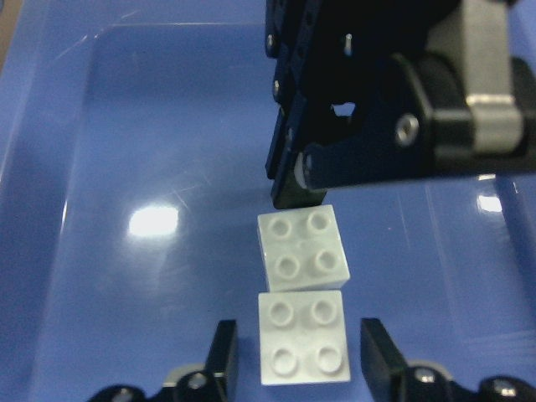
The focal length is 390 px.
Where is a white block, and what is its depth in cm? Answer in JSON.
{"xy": [304, 351], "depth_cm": 14.0}
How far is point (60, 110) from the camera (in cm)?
19.5
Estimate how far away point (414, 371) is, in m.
0.11
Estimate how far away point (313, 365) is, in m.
0.14
